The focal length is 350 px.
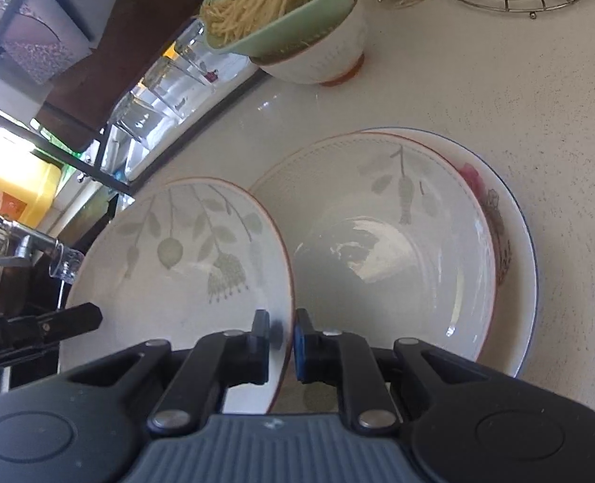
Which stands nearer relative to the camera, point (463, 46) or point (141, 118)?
point (463, 46)

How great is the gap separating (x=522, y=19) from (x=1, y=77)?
1.756 feet

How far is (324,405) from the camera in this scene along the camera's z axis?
18.2cm

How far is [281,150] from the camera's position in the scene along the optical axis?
300mm

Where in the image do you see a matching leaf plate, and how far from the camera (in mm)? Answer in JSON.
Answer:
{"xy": [387, 245], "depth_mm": 200}

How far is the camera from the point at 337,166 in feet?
0.678

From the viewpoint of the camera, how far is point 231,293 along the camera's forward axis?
172 mm

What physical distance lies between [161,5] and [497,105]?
0.377m

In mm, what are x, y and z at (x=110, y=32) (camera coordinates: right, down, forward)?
(-228, -260, 329)

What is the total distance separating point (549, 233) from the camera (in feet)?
0.492

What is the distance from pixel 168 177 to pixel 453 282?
361mm

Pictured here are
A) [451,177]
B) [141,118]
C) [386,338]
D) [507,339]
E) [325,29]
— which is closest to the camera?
[507,339]

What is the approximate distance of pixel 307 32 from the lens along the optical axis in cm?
21.6

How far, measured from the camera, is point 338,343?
3.65 inches

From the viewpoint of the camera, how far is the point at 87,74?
36.8 cm

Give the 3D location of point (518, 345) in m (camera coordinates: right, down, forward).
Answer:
(0.090, 0.043, 0.116)

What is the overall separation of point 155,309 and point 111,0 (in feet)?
1.055
